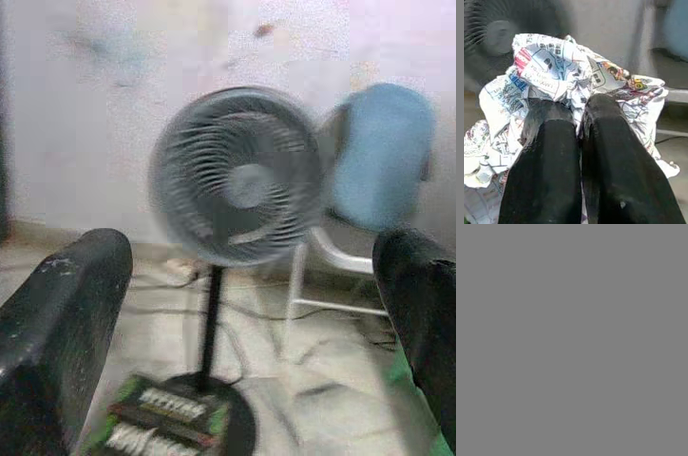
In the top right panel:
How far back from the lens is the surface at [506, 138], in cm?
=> 9.9
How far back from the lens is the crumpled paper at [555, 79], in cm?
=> 9.1
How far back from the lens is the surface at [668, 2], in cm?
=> 100.9
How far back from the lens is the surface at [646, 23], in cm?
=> 104.0
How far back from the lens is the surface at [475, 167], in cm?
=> 9.3
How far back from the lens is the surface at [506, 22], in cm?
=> 49.8
